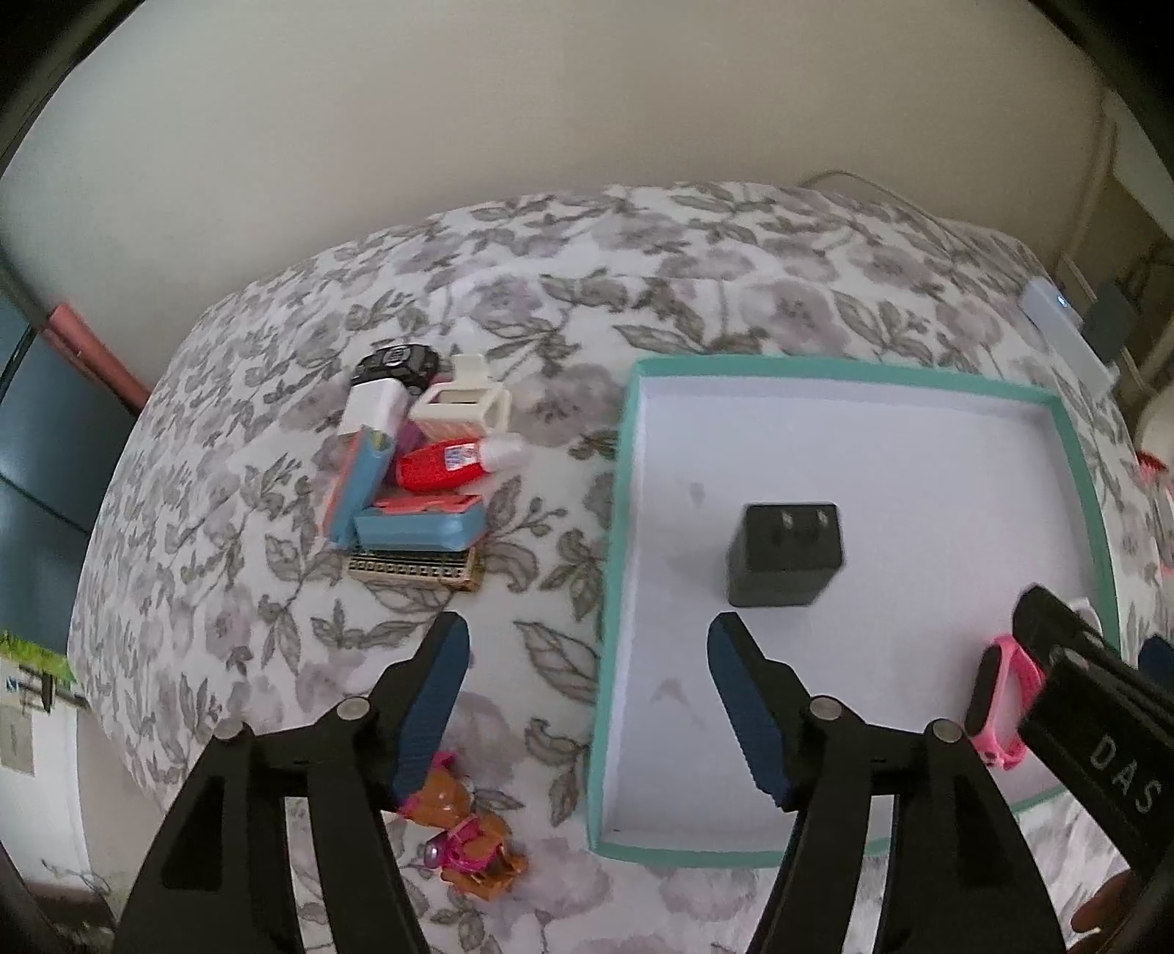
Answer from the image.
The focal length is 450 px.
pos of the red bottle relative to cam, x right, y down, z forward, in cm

-7.7, -2.2, 24.1

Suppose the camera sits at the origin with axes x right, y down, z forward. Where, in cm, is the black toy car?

-11.7, -9.4, 28.0

